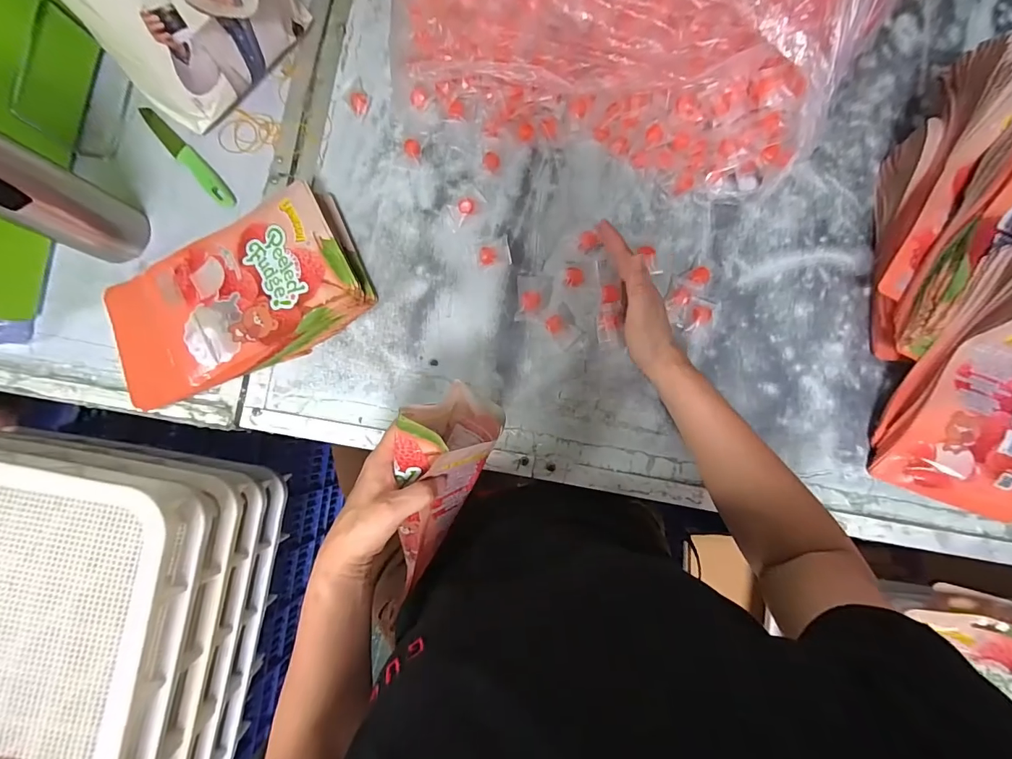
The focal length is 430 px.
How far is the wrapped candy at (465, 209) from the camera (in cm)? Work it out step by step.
Edge pixels: (468, 187), (468, 229)
Real size: about 5.3 cm
Size in the image = 229 - 187 = 42 px
Depth = focal length * real size / size in the image = 430 * 5.3 / 42 = 54.3 cm
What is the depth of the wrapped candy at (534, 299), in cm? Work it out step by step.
Edge pixels: (532, 274), (532, 318)
Real size: about 5.3 cm
Size in the image = 318 - 274 = 44 px
Depth = focal length * real size / size in the image = 430 * 5.3 / 44 = 51.8 cm
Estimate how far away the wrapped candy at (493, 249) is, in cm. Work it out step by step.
Edge pixels: (476, 258), (511, 258)
Real size: about 4.4 cm
Size in the image = 511 - 476 = 35 px
Depth = focal length * real size / size in the image = 430 * 4.4 / 35 = 54.1 cm
